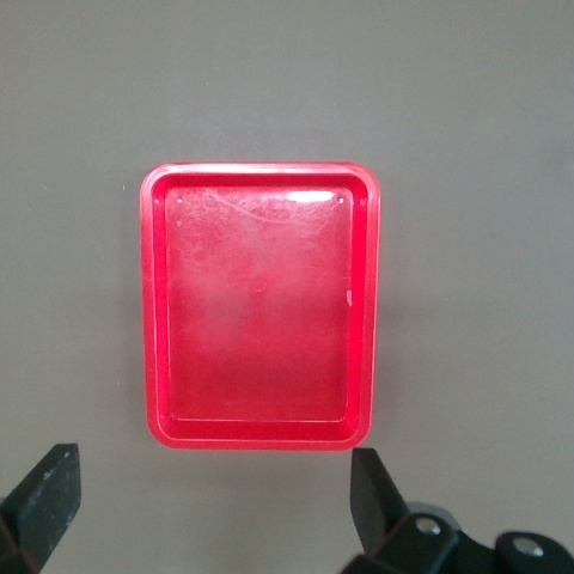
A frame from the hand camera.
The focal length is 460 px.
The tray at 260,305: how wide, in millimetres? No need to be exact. 266
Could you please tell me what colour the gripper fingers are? The gripper fingers are black.
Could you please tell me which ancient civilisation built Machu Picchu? The Inca civilisation
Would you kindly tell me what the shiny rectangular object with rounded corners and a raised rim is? It is a shallow tray.
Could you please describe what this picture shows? An empty red tray with rounded corners lies on a plain grey surface, with two black gripper fingers visible at the bottom edge.
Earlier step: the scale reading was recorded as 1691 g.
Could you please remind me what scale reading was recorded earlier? 1691 g
